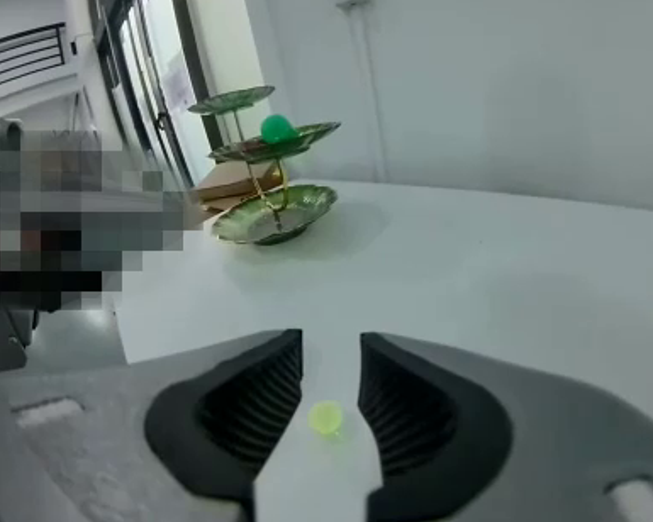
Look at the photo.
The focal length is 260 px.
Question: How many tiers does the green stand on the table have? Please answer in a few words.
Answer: Three tiers

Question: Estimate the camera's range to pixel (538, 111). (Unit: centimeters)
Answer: 37.2

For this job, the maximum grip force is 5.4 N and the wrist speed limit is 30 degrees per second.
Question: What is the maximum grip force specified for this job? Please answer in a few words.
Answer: 5.4 N

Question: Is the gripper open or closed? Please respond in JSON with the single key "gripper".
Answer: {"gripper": "open"}

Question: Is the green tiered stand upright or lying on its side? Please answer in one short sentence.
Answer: The green tiered stand is upright.

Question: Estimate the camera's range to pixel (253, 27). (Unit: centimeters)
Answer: 57.7

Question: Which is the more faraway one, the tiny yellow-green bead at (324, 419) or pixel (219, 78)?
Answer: pixel (219, 78)

